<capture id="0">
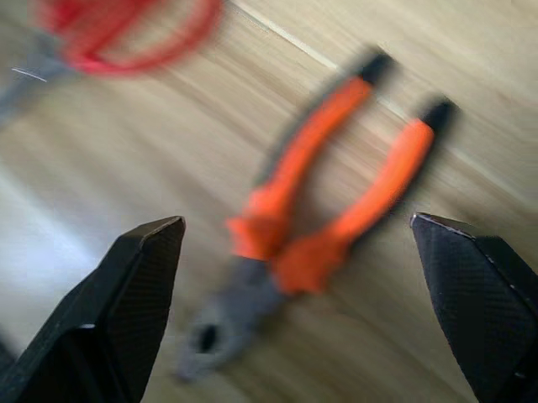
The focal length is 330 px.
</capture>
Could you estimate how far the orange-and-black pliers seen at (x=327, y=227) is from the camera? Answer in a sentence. The orange-and-black pliers seen at (x=327, y=227) lies at roughly 13.5 centimeters from the camera.
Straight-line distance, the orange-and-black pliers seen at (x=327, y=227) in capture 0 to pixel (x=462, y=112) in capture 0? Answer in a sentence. The distance separating the orange-and-black pliers seen at (x=327, y=227) in capture 0 and pixel (x=462, y=112) in capture 0 is roughly 8.0 centimeters.
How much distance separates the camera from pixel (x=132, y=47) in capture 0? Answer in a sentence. Looking through the camera, pixel (x=132, y=47) in capture 0 is about 16.8 centimeters away.
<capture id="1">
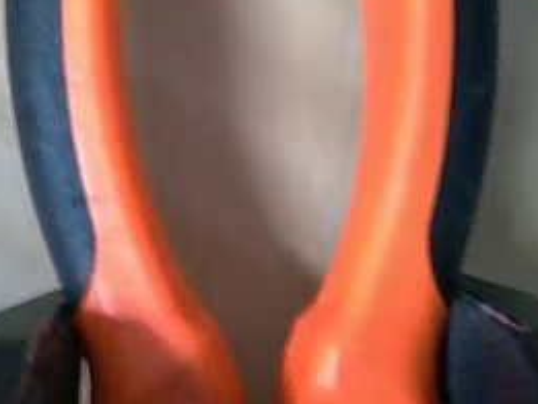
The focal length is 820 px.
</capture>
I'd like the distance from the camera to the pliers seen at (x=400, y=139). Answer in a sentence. The depth of the pliers seen at (x=400, y=139) is 8.5 centimeters.
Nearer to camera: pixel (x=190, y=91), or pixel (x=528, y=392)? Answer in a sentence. In the depth comparison of pixel (x=190, y=91) and pixel (x=528, y=392), the closer one is pixel (x=528, y=392).
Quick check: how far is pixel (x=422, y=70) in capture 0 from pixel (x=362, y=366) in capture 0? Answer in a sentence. Pixel (x=422, y=70) in capture 0 and pixel (x=362, y=366) in capture 0 sit about 13.1 centimeters from each other.
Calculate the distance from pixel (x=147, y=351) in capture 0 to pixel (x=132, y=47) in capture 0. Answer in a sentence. The actual distance between pixel (x=147, y=351) in capture 0 and pixel (x=132, y=47) in capture 0 is close to 15.3 centimeters.
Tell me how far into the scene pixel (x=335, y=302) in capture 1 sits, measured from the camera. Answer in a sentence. The depth of pixel (x=335, y=302) in capture 1 is 8.6 centimeters.
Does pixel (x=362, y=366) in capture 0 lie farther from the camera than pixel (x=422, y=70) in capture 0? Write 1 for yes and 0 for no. 0
